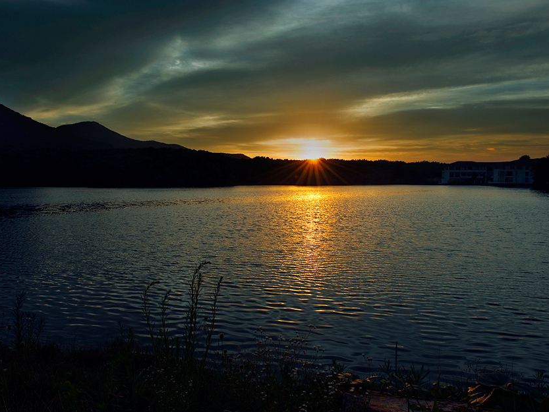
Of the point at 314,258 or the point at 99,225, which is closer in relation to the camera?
the point at 314,258

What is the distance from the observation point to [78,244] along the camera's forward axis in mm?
24132

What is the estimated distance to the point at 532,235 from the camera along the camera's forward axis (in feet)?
95.0

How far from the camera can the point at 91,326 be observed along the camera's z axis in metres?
10.5

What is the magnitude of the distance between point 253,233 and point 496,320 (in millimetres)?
19974

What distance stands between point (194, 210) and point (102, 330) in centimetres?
4015

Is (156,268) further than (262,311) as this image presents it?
Yes

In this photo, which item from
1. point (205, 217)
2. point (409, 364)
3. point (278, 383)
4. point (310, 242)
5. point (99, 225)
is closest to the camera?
point (278, 383)

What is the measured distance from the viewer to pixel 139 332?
10.1 meters

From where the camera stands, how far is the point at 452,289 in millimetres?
14392

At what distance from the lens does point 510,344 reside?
947cm

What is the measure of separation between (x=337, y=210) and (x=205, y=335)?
150 ft

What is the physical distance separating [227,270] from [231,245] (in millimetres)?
6912

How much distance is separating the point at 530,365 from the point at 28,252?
71.8 feet

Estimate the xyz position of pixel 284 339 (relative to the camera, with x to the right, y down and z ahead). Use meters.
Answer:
(0.22, 3.07, 9.55)

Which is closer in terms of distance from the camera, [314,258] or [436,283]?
[436,283]

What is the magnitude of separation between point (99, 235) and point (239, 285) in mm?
16504

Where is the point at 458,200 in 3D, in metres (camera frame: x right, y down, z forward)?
(34.71, -1.10, 79.33)

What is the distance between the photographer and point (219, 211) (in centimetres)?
4950

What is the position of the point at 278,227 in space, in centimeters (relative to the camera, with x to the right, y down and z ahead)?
(32, 179, 3408)

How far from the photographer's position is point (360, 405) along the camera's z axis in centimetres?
520

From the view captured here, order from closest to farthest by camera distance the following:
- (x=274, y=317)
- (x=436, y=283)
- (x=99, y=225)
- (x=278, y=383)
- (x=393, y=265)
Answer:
(x=278, y=383) → (x=274, y=317) → (x=436, y=283) → (x=393, y=265) → (x=99, y=225)

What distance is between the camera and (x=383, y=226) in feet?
113
